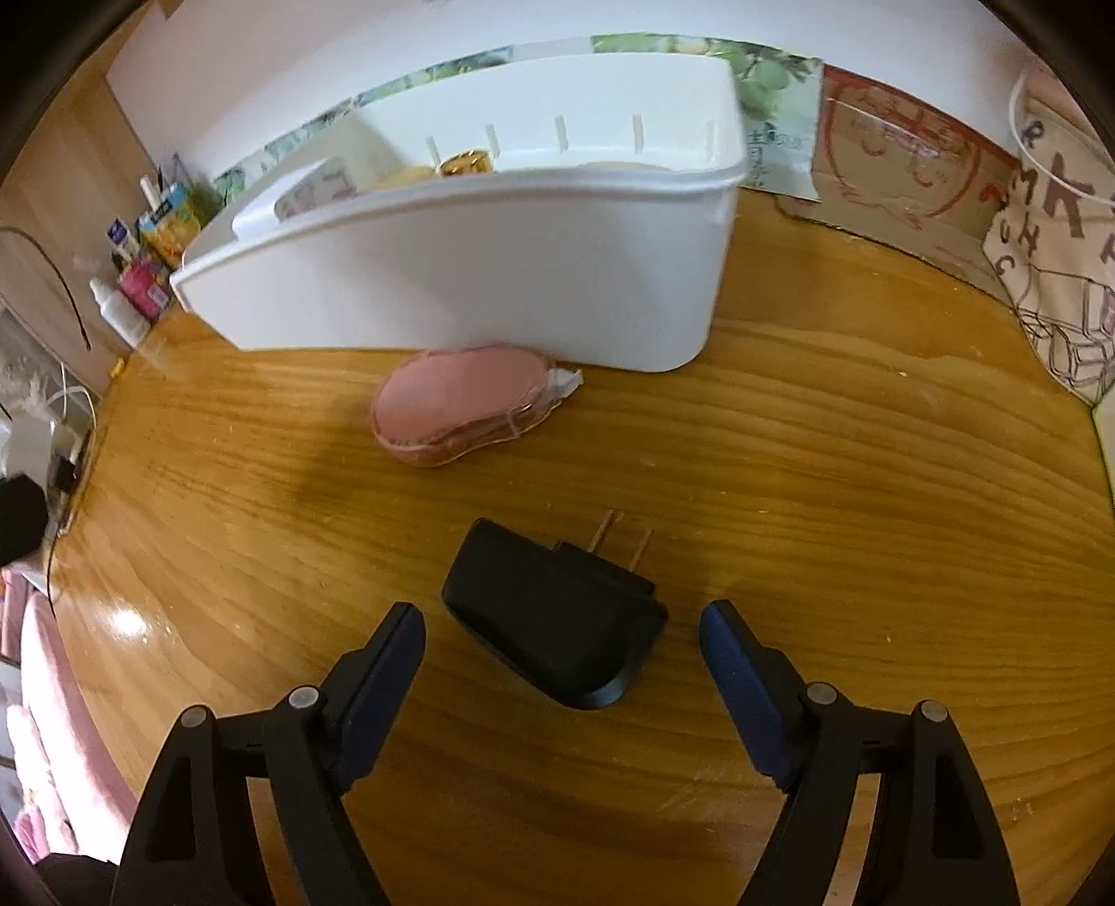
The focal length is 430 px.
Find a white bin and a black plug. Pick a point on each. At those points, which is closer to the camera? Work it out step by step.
White bin: at (488, 279), depth: about 12.6 cm
Black plug: at (555, 624), depth: about 10.2 cm
Compare the depths: 10.2 < 12.6
Closer: black plug
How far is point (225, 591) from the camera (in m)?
0.15
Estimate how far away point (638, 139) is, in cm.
23.5
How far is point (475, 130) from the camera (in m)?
0.25
